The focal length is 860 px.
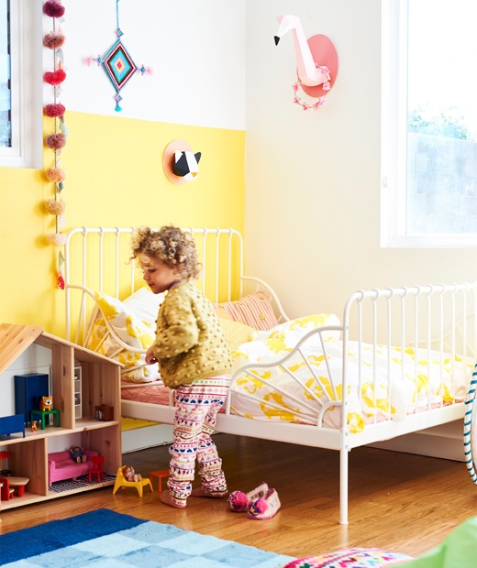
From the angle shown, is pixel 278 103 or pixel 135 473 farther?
pixel 278 103

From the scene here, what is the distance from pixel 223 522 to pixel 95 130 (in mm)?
1734

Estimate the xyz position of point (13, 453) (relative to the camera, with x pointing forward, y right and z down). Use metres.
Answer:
(3.05, -0.80, 0.60)

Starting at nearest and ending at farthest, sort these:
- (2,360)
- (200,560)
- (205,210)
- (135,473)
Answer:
(200,560) → (2,360) → (135,473) → (205,210)

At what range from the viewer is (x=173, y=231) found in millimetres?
2832

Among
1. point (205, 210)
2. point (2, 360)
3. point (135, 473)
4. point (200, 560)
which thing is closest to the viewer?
point (200, 560)

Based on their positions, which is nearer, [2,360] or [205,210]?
[2,360]

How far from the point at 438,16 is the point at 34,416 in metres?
2.31

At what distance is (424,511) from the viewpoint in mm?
2816

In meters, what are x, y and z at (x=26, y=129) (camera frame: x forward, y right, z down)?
(3.39, -0.84, -0.61)

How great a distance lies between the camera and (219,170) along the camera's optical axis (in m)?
4.12

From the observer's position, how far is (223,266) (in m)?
4.15

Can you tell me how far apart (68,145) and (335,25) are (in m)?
1.33

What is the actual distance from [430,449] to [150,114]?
1.90 metres

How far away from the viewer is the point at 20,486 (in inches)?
114

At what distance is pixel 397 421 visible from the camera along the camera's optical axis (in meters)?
2.86

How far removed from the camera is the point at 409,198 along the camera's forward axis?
378 cm

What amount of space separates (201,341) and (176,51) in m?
1.66

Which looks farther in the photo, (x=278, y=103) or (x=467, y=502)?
(x=278, y=103)

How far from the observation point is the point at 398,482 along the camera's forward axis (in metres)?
3.23

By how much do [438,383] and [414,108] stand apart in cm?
128

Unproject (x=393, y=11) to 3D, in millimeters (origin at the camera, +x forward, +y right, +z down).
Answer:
(3719, 669, -1182)

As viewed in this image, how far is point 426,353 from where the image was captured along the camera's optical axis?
3309 millimetres
